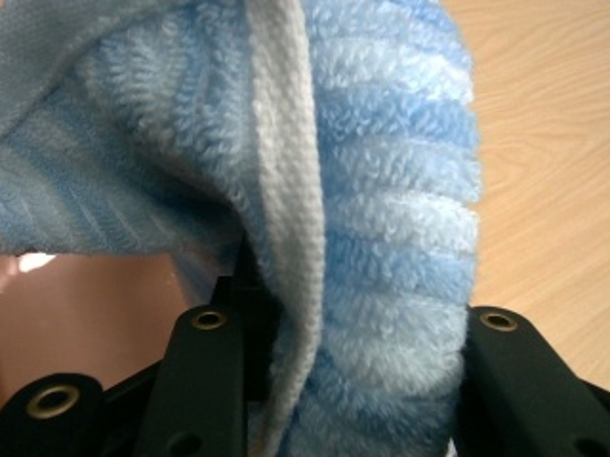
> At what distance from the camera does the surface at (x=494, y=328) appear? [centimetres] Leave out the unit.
7.4
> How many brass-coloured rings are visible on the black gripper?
Three brass-coloured rings are visible.
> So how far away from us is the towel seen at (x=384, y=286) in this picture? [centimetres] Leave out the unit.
6.6
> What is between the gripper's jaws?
A blue striped towel is between the gripper's jaws.
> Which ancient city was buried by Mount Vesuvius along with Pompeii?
Herculaneum was also buried by the eruption of Mount Vesuvius in AD 79.
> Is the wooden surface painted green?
No, it's light tan.
